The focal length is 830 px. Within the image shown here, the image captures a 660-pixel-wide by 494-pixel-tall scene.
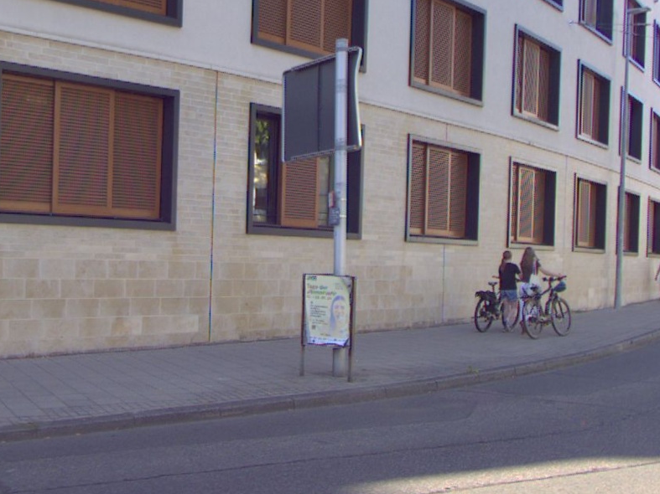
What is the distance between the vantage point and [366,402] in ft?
29.0

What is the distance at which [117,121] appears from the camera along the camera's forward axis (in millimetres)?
12060

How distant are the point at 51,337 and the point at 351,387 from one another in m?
4.30

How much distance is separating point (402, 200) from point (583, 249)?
34.3 ft

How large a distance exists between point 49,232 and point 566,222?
1674 centimetres

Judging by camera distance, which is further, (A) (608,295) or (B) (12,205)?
(A) (608,295)

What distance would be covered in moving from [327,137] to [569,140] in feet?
49.5

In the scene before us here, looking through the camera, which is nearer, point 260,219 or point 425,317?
point 260,219

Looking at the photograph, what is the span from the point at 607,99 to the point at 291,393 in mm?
21217

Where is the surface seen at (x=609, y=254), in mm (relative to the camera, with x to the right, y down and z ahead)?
(8431, 224, 27805)

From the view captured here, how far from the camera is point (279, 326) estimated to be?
1431 cm

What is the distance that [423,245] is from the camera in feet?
58.6

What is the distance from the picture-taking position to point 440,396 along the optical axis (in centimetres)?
960

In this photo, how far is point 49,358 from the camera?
9732 millimetres

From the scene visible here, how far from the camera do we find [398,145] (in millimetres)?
16943

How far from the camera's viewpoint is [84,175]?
1153 centimetres

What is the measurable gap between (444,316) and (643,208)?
708 inches

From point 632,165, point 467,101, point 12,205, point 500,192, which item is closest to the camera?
point 12,205

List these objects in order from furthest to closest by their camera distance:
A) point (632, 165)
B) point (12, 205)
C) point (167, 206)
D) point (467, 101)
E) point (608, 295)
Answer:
point (632, 165) → point (608, 295) → point (467, 101) → point (167, 206) → point (12, 205)

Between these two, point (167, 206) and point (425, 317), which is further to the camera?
point (425, 317)

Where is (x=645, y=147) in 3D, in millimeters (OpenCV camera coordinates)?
(11452, -3551, 33714)

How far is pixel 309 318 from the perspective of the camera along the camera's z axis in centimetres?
1050

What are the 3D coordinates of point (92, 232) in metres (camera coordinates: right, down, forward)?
(-3.41, -0.21, 11.51)
